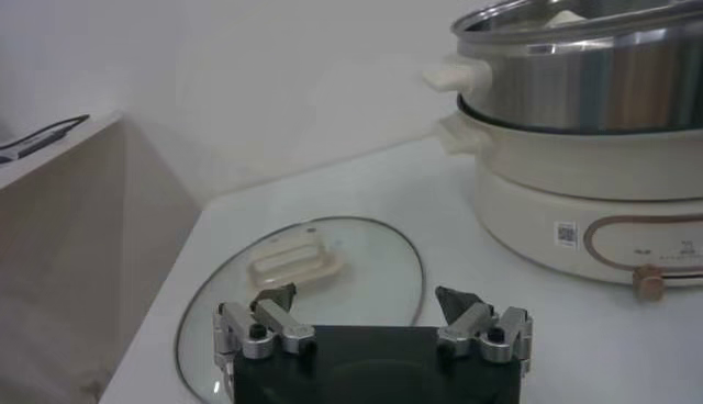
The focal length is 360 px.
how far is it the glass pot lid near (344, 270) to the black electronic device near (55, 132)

0.44 m

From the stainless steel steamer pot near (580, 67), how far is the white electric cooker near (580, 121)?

0.04 m

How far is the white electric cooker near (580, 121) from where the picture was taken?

0.25 m

